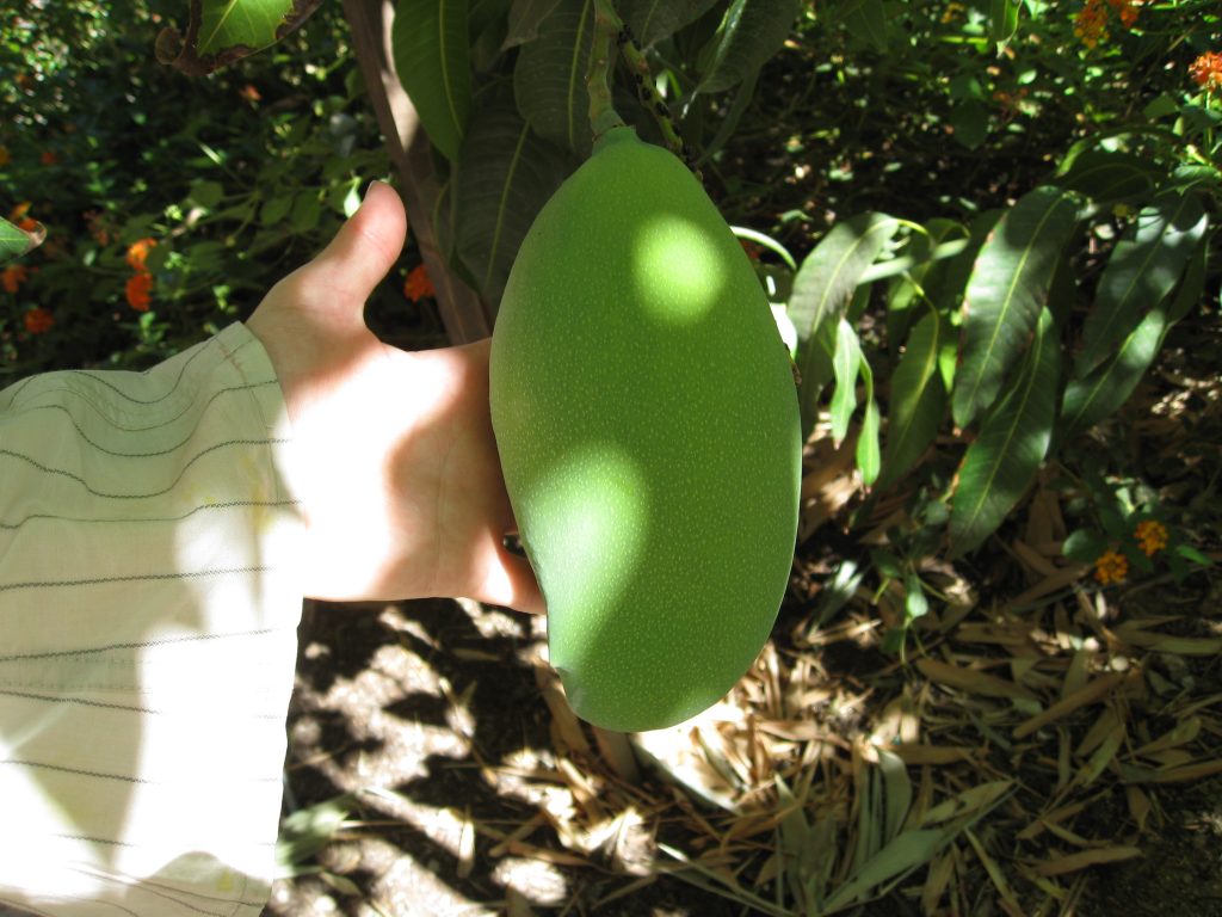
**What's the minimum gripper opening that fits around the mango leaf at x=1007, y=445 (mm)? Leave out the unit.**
33

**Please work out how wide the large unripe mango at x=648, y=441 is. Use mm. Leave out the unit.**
98

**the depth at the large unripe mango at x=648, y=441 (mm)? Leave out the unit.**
470

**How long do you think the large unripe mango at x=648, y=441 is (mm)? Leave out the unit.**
197

